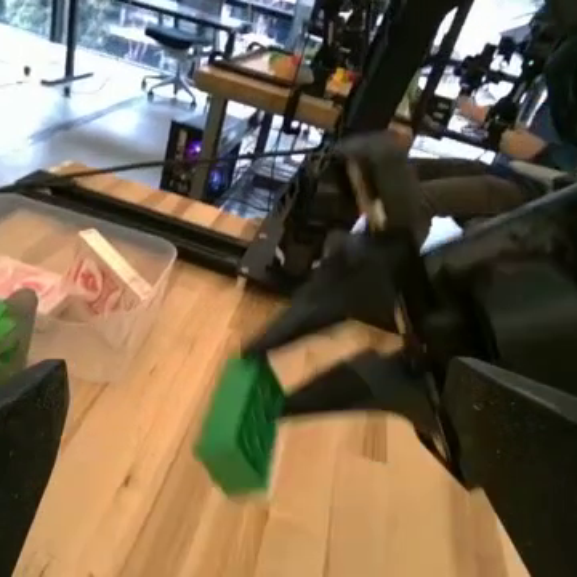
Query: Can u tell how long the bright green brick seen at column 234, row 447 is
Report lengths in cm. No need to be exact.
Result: about 6 cm
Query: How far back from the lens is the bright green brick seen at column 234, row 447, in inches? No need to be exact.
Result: about 8 in
